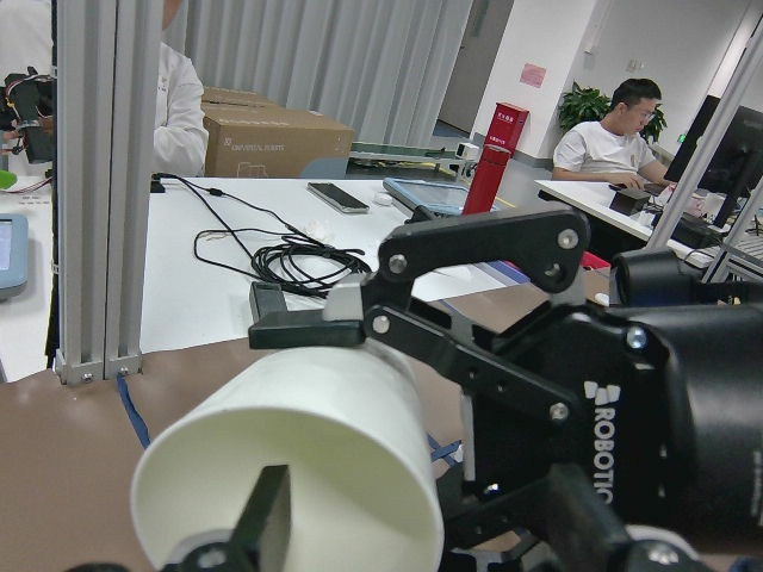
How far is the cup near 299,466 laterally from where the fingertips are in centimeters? 3.4 left
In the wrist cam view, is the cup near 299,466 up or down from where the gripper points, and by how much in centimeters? 1.3 up
